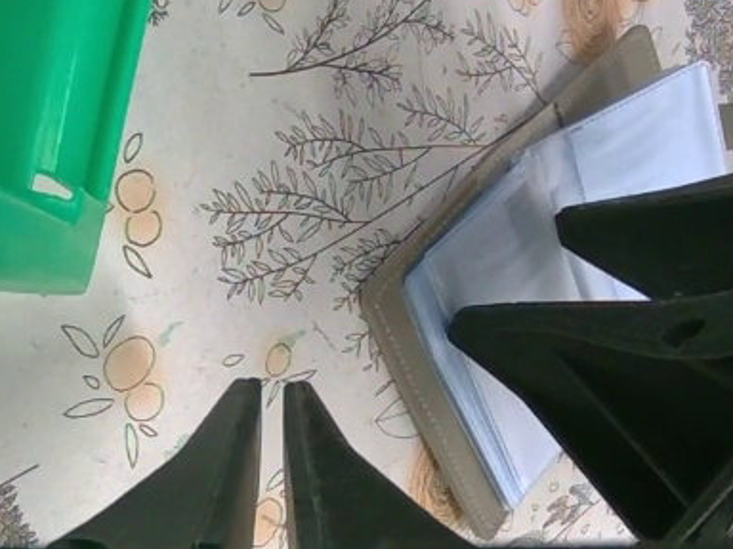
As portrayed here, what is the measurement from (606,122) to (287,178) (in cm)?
12.9

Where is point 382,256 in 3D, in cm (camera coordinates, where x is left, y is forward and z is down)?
(-0.4, 22.9, -0.5)

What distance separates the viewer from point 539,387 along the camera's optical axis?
0.744ft

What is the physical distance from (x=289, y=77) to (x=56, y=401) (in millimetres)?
92

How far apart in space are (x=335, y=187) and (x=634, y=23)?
0.170 metres

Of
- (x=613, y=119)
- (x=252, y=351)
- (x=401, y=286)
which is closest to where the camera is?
(x=252, y=351)

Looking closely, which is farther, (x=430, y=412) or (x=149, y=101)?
(x=430, y=412)

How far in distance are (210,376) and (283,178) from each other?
5.1 centimetres

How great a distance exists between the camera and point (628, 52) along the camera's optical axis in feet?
1.040

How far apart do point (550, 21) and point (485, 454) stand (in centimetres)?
14.3

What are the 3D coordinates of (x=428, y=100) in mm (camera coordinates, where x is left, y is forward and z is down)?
(-17, 235, -49)

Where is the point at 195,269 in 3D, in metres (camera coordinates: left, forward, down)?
(0.039, 0.182, -0.001)

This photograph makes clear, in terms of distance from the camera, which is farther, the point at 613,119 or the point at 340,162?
the point at 613,119

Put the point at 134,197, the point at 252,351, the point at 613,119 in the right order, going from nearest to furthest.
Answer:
the point at 134,197 → the point at 252,351 → the point at 613,119

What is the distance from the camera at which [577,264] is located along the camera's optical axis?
0.922 feet

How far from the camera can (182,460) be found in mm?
100

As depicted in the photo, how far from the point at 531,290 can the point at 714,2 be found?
188 mm

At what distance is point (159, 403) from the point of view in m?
0.178

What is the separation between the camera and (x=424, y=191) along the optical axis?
0.783 ft

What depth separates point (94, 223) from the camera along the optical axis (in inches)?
4.86

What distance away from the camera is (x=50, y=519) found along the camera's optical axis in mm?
161

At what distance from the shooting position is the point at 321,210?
20.9cm
